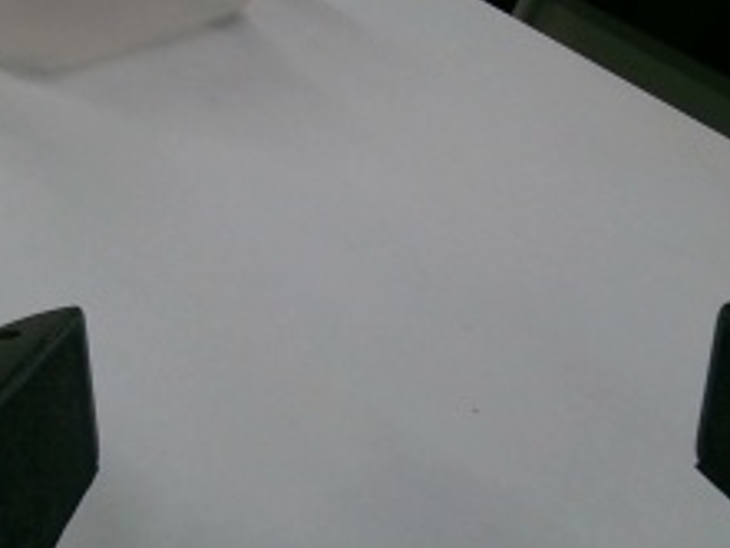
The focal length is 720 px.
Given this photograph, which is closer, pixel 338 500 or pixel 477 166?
pixel 338 500

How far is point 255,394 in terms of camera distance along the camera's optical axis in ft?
0.557

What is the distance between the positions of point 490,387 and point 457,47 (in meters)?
0.230

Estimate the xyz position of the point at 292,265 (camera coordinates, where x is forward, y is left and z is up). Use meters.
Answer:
(0.208, 0.021, 0.002)

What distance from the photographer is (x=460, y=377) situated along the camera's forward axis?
20.0cm

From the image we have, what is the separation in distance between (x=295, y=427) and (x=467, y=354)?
2.44 inches

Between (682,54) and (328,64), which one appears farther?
(682,54)

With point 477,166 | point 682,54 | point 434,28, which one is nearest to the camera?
point 477,166

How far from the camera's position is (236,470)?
0.153 metres

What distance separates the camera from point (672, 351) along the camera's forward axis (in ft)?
0.809

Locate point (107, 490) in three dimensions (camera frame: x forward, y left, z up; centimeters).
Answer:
(13.9, 5.1, -4.3)

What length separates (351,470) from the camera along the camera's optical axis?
16.4 centimetres

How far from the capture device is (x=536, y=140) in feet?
1.082

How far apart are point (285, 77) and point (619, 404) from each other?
0.174 metres

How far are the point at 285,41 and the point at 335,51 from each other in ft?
0.077

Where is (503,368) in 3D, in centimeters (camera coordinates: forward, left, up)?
(20.9, -4.0, -2.7)

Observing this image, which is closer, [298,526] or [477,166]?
[298,526]

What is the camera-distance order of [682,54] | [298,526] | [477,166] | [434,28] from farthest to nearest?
[682,54], [434,28], [477,166], [298,526]

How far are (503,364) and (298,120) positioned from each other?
12.0 cm

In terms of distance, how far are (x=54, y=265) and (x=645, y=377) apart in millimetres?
179

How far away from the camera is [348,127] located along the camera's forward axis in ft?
0.908

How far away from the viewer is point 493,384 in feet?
0.664

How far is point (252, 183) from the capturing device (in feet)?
0.752
